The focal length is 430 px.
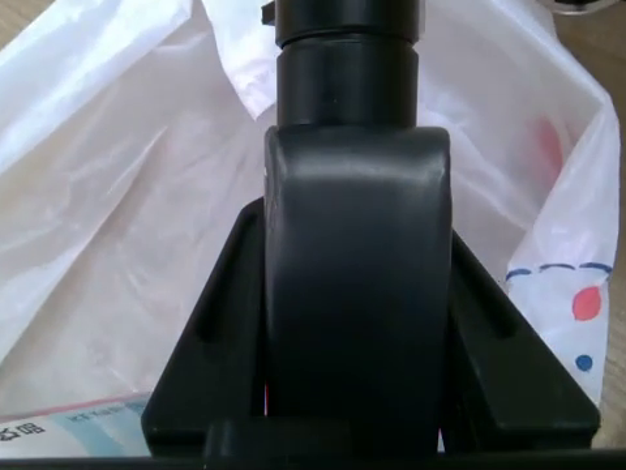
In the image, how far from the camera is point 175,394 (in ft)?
0.223

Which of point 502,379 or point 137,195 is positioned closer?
point 502,379

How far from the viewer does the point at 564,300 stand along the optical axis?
125 mm

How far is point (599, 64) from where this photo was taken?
22.1 centimetres

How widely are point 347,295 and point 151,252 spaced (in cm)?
15.1

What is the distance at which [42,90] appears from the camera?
190 millimetres

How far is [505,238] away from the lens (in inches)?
7.70

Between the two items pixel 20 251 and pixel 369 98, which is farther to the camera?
pixel 20 251

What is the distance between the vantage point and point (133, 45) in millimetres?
198

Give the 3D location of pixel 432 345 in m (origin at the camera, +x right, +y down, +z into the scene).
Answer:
(0.023, 0.021, 0.084)

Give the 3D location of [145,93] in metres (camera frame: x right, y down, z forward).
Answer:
(-0.082, -0.070, 0.206)

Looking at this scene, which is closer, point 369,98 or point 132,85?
point 369,98

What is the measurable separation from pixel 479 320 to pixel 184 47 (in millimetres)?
181

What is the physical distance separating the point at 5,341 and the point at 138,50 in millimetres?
151

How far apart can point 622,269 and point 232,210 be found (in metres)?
0.172

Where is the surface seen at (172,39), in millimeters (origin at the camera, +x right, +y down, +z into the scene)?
(-67, -93, 200)

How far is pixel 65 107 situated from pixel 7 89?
0.025 metres

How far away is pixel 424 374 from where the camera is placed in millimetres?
83

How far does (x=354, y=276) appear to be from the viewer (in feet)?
0.267

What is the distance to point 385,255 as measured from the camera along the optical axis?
0.264 ft

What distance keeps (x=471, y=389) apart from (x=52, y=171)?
20.0 cm
